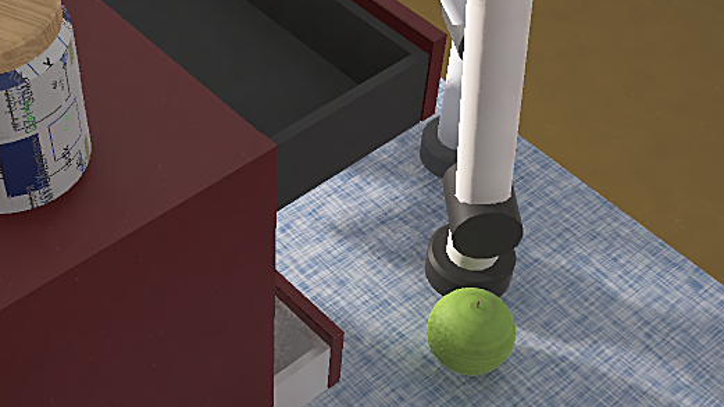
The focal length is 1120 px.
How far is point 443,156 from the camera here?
1.196 meters

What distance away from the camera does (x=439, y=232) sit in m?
1.122

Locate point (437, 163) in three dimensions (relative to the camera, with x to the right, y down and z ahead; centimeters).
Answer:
(7.9, -4.3, 120.5)

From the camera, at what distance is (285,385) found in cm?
85.5

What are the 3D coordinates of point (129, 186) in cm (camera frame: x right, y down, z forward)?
(-12.2, -0.9, 58.7)

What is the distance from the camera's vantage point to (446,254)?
3.619ft

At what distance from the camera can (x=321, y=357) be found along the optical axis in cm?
87.1

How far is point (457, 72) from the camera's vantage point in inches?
44.53

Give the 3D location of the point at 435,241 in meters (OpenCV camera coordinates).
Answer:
(0.072, 0.037, 1.114)

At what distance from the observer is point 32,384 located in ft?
1.906

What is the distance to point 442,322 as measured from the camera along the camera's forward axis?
1.013 m

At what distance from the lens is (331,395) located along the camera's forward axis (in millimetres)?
1026
